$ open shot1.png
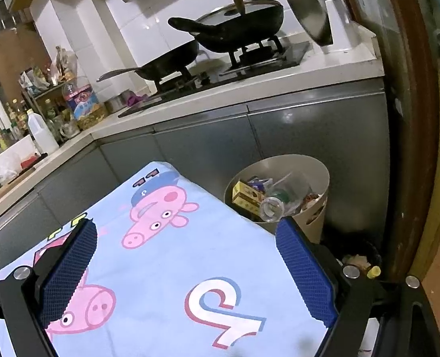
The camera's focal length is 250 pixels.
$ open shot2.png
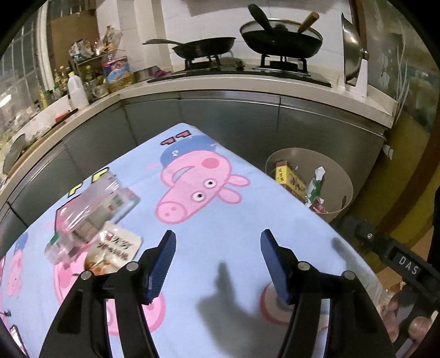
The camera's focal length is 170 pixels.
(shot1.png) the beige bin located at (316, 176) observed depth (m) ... 0.493
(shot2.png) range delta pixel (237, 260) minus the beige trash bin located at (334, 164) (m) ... -0.151
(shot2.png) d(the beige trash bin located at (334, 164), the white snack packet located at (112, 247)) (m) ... 0.502
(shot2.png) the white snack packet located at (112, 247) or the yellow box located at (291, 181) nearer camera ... white snack packet
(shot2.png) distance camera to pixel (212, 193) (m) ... 0.278
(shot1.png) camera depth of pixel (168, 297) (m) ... 0.311
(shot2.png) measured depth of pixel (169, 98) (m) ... 0.589
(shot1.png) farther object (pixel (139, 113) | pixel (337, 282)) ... pixel (139, 113)
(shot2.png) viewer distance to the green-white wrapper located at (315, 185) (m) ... 0.358
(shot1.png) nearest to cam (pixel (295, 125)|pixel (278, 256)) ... pixel (278, 256)
